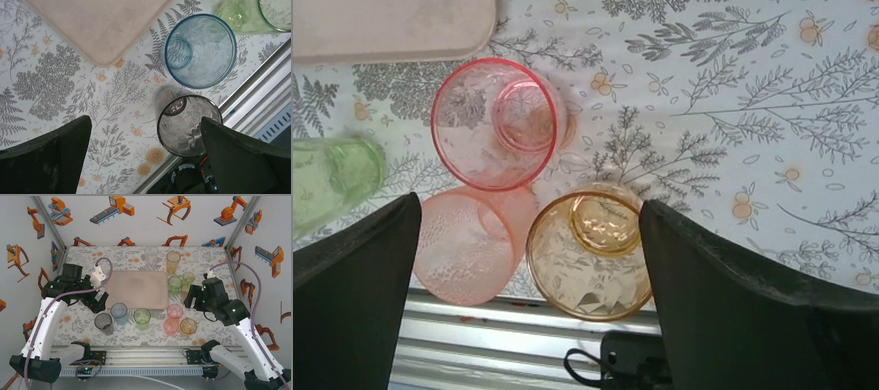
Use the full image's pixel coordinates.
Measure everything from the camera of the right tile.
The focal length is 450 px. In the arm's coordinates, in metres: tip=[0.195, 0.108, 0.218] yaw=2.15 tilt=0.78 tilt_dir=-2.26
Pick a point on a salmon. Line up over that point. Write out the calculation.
Salmon: pixel (467, 248)
Where the gripper would land: (610, 140)
Gap right in the picture ~ -0.078 m
Gap up in the picture ~ -0.063 m
Picture right, in the arm's axes = (cos(yaw), sin(yaw)) = (cos(2.15), sin(2.15)) = (-0.547, 0.837)
Picture up, in the arm's axes = (-sin(yaw), cos(yaw)) = (-0.837, -0.547)
Move = gap right * picture right + gap up * picture up = -0.078 * (-0.547, 0.837) + (-0.063) * (-0.837, -0.547) = (0.095, -0.031) m
Target = tip + move = (0.195, 0.108) + (0.095, -0.031) = (0.290, 0.077) m
Distance to move = sqrt(0.095**2 + (-0.031)**2) = 0.100 m
Lined up to begin with (within 0.02 m)? 0.100 >= 0.02, so no
